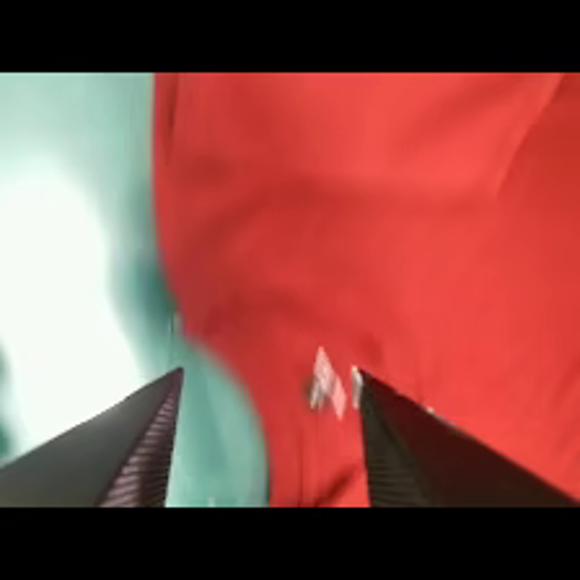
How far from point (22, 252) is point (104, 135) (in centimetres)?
6.7

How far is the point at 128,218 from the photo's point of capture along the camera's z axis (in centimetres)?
29.6

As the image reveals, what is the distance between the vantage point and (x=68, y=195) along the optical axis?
0.290 meters

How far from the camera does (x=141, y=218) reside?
29.7cm

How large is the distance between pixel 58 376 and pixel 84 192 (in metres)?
0.089

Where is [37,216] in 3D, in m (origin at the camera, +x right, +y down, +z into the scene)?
(-0.108, -0.039, 0.288)

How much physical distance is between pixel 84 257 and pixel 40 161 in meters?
0.048

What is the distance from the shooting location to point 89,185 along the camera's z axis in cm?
29.1

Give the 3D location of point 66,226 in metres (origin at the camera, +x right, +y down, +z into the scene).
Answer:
(-0.096, -0.034, 0.291)

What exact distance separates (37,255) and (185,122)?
93 millimetres

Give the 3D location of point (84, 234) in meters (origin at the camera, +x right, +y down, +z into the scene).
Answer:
(-0.088, -0.031, 0.293)

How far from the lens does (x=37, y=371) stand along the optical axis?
29.7 cm

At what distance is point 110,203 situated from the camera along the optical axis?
293 millimetres

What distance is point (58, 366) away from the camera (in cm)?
29.9

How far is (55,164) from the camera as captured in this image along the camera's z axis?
0.943 feet

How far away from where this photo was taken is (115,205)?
29.4 centimetres
